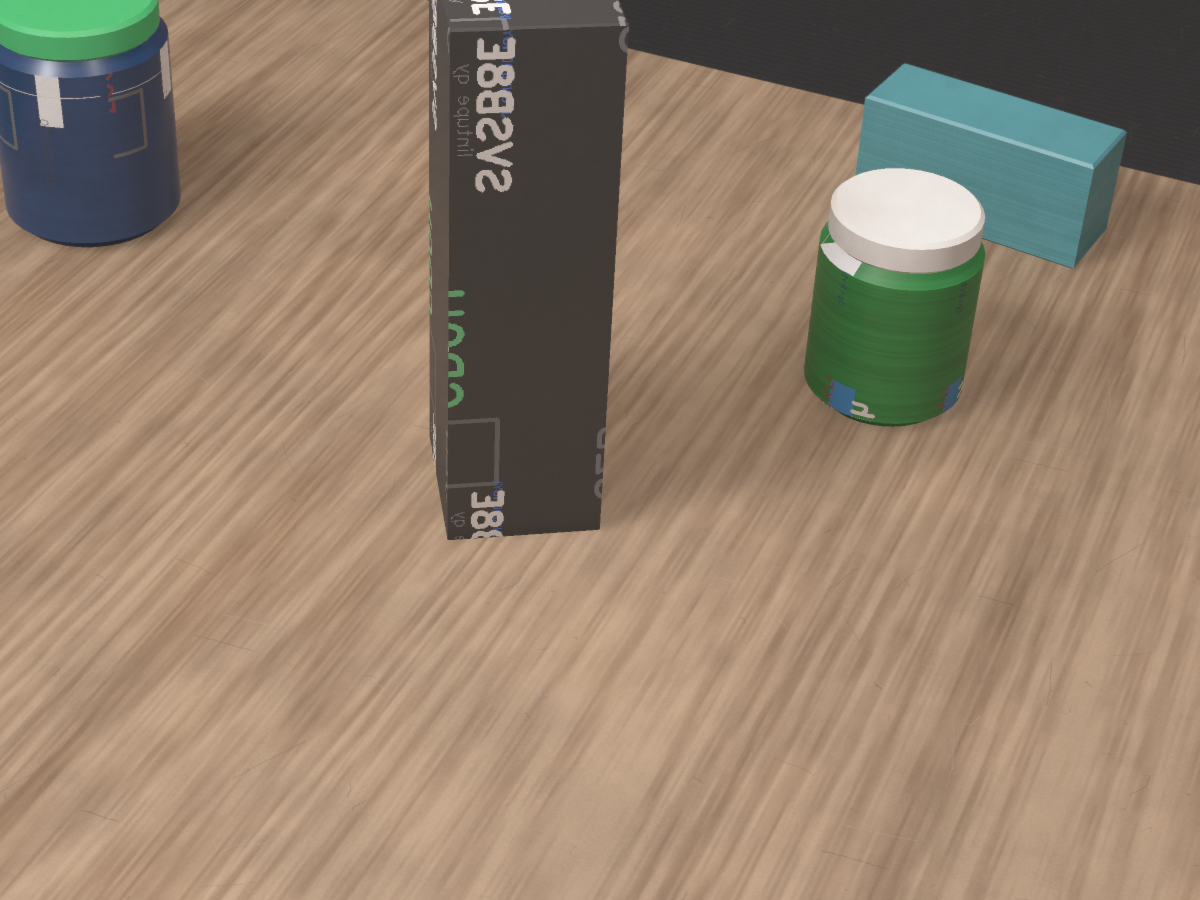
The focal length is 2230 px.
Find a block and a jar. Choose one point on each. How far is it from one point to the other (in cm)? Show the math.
Block: pixel (999, 158), depth ≈ 106.8 cm
Jar: pixel (895, 297), depth ≈ 92.2 cm
Offset across the image ≈ 10.3 cm
Depth offset = 106.8 - 92.2 = 14.6 cm
Total distance = sqrt(offset across the image^2 + depth offset^2) = sqrt(10.3^2 + 14.6^2) = 17.9 cm
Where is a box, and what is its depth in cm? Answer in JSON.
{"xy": [522, 258], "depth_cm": 81.8}
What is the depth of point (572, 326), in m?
0.84
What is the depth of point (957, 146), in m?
1.08
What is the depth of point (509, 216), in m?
0.81
